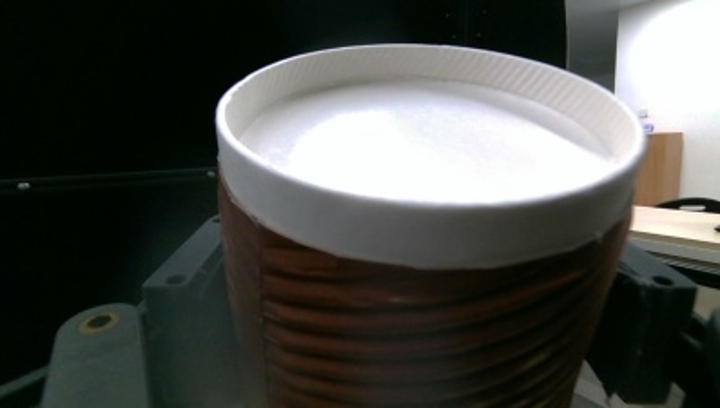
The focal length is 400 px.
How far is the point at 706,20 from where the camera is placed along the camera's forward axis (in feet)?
12.088

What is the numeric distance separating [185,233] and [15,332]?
1.614 feet

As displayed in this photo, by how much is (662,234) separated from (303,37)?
1.383 m

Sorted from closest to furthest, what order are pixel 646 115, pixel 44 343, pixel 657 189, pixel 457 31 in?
pixel 44 343 → pixel 457 31 → pixel 657 189 → pixel 646 115

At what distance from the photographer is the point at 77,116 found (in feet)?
3.501

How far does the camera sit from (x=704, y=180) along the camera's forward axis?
354.0 centimetres

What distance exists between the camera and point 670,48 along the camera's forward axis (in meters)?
3.950

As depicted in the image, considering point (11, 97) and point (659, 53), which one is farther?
point (659, 53)

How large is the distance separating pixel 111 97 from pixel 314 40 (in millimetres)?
628

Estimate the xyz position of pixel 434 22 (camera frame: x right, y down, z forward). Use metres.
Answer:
(0.285, -0.696, 1.511)

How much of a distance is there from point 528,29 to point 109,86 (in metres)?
1.322

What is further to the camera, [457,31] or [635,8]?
[635,8]

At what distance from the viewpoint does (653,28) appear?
411.6 cm

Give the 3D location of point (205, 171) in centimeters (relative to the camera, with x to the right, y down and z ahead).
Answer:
(-48.9, -10.4, 124.9)

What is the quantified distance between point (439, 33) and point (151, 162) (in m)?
1.138

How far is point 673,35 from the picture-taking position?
3932 millimetres

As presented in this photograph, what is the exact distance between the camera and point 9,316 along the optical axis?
3.413 ft

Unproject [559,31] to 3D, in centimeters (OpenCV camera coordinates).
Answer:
(64.9, -56.1, 127.8)

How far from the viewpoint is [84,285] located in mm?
1118

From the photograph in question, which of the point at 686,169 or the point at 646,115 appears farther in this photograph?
the point at 646,115

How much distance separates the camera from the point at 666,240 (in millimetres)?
1315

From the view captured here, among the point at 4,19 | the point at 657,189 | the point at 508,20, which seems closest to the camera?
the point at 4,19

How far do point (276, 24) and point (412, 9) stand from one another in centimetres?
53.2
